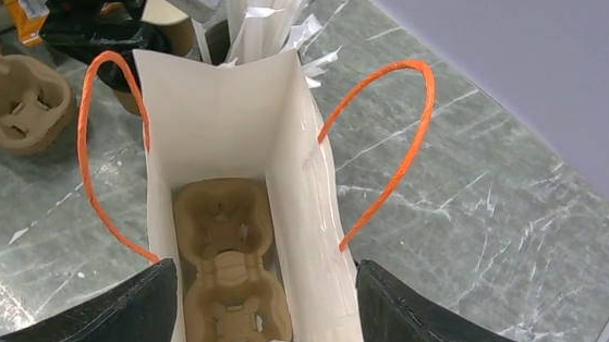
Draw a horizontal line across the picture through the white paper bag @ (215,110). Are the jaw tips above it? no
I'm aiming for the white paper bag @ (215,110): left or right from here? left
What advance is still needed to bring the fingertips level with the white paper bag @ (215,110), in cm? 19.9
